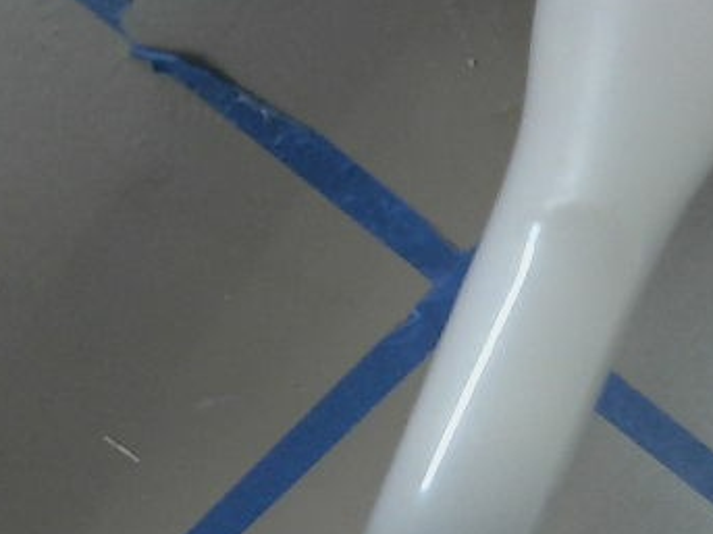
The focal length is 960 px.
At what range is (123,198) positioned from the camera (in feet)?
0.66

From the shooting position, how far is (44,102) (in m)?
0.20

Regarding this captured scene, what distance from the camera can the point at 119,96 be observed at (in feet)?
0.63

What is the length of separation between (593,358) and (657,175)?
0.03 metres

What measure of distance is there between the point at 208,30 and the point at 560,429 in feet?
0.33

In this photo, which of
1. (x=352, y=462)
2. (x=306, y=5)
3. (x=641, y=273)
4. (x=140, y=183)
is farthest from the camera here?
(x=352, y=462)

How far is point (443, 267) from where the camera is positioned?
19.4cm

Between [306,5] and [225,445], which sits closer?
[306,5]

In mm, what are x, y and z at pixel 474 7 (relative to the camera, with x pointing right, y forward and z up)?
(21, 170, 46)

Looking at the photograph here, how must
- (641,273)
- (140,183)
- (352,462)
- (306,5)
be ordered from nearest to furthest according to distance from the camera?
(641,273)
(306,5)
(140,183)
(352,462)

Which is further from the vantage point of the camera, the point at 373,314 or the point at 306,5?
the point at 373,314

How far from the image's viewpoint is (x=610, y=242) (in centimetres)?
12.3

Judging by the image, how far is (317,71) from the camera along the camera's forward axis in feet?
0.59

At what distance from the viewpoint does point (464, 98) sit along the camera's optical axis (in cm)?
17.8

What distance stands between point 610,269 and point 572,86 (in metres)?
0.03

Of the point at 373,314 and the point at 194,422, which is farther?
the point at 194,422

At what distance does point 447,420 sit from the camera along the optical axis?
0.13 m

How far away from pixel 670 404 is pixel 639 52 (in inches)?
4.18

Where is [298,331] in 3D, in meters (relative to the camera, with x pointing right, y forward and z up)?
(-0.012, 0.208, -0.014)

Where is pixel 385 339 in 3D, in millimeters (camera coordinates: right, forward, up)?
(6, 205, -15)

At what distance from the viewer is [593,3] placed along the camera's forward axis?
0.12 m

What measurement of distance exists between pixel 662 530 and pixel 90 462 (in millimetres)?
135
